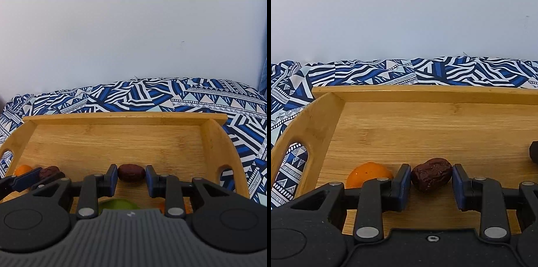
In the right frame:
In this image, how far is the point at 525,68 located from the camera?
1.102 feet

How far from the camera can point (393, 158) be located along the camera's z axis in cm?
19.0

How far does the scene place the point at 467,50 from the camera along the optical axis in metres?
0.385

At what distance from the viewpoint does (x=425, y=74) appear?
0.319 metres

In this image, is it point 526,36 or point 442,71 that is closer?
point 442,71

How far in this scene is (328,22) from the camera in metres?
0.341

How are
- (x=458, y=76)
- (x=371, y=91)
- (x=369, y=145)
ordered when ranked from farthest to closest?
1. (x=458, y=76)
2. (x=371, y=91)
3. (x=369, y=145)

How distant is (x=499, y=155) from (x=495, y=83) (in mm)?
146

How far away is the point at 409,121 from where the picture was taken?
0.219 metres

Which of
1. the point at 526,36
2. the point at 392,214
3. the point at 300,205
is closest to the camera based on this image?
the point at 300,205

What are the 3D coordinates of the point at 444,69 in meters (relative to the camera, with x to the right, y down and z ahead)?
(0.063, -0.099, 0.328)

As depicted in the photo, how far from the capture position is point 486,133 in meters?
0.203

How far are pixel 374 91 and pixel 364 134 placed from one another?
5.2 centimetres

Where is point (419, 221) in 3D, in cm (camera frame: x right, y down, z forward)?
(0.9, 6.4, 15.0)

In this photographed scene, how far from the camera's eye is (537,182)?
0.527ft

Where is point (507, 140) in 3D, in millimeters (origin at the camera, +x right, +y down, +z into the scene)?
(99, 8, 195)

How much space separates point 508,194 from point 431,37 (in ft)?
1.130

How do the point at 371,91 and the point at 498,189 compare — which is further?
the point at 371,91

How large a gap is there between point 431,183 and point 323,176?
9.5 cm

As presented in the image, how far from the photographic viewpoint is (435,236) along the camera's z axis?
0.062 meters

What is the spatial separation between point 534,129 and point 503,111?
0.134 ft

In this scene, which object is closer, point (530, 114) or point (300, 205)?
point (300, 205)

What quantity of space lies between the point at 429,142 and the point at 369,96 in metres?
0.088
